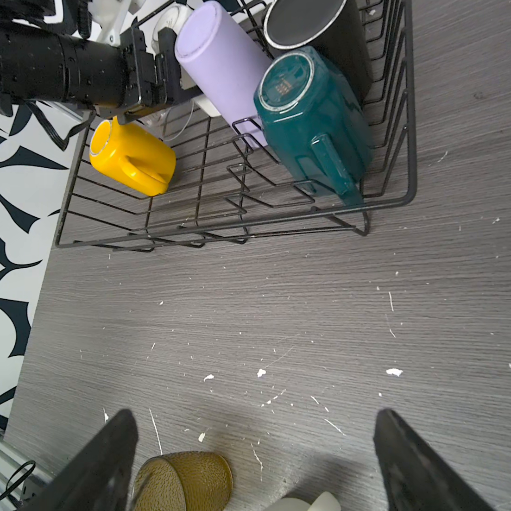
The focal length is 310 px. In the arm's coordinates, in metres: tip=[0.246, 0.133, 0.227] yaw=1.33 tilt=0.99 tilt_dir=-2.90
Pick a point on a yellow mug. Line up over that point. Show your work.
Yellow mug: at (129, 155)
Where the gripper would land: (411, 393)
Error right in the image: about -0.279 m
Error up in the image: about 0.263 m
Image right, in the arm's axes = (cos(yaw), sin(yaw)) = (cos(1.33), sin(1.33)) = (0.238, 0.971)
Image up, in the arm's axes = (-sin(yaw), cos(yaw)) = (-0.971, 0.238)
Move = error right * image right + error up * image up = -0.279 * (0.238, 0.971) + 0.263 * (-0.971, 0.238) = (-0.322, -0.208) m
Goal = tip + move = (0.246, 0.133) + (-0.322, -0.208) = (-0.076, -0.075) m
Length of the move = sqrt((-0.322)^2 + (-0.208)^2) = 0.383 m
Lined up already (within 0.02 m)? 0.383 >= 0.02, so no
